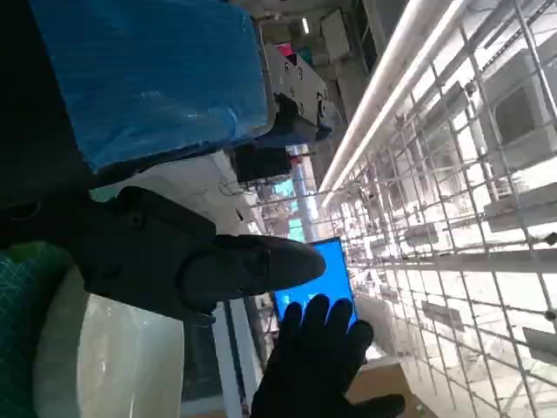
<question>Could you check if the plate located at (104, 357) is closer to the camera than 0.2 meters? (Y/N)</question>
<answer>N</answer>
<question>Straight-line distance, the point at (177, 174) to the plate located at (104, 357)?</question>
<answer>1.66 meters</answer>
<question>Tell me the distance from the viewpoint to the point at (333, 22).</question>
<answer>4.77 meters</answer>
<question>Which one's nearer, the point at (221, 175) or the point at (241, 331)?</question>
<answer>the point at (241, 331)</answer>
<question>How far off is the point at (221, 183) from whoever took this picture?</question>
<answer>2.42 meters</answer>
